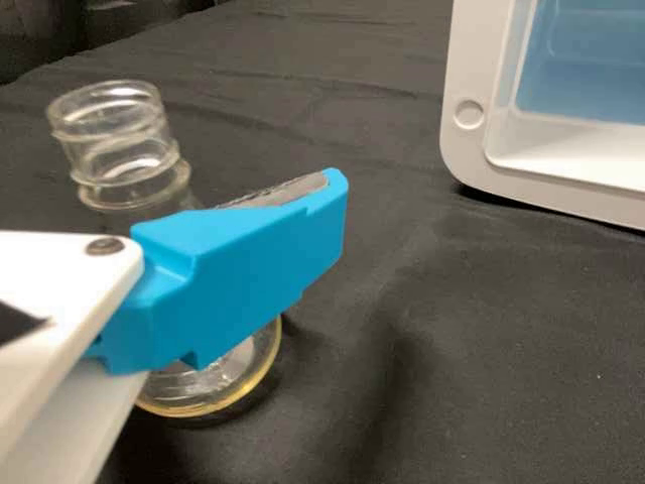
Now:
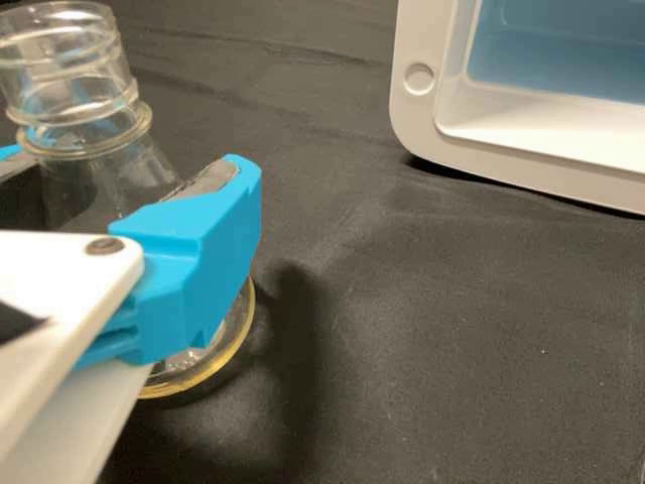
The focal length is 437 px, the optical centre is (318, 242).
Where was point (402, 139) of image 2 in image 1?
[452, 170]
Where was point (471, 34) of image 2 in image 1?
[519, 69]
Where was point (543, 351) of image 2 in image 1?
[599, 376]
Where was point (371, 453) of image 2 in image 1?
[432, 467]
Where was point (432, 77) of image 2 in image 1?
[482, 112]
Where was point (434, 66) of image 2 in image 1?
[484, 102]
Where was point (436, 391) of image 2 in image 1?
[493, 412]
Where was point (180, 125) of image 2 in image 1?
[244, 160]
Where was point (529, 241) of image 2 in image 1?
[583, 268]
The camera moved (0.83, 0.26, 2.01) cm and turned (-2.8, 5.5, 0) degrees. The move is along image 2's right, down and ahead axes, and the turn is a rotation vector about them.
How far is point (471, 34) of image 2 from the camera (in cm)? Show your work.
Same point in image 1: (519, 69)
Lens distortion: small
With the camera's turn undone = (519, 69) rotated by (2.8, -5.5, 0) degrees = (474, 51)
Parallax in y = 51 - 34 = 17 px
Pixels from centre = 51 - 242 = -191 px
Depth = (focal length · move down - pixels from centre · move ahead) / parallax = (437 · 0.26 - (-191) · 2.01) / 17 = (113.62 - (-383.91)) / 17 = 497.53 / 17 = 29.3 cm
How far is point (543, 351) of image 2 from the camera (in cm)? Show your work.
Same point in image 1: (599, 376)
Lens distortion: small
With the camera's turn undone = (599, 376) rotated by (2.8, -5.5, 0) degrees = (540, 346)
Parallax in y = 346 - 351 = -5 px, too small to triangulate
Depth ≈ 19.2 cm
